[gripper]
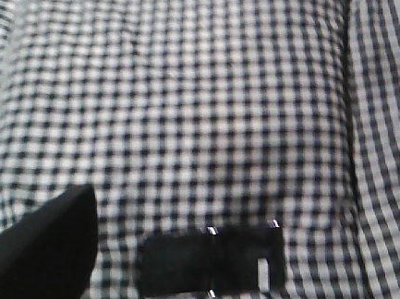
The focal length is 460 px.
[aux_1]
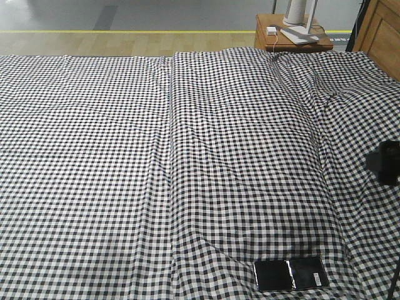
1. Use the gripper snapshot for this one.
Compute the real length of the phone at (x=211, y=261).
16.5 cm
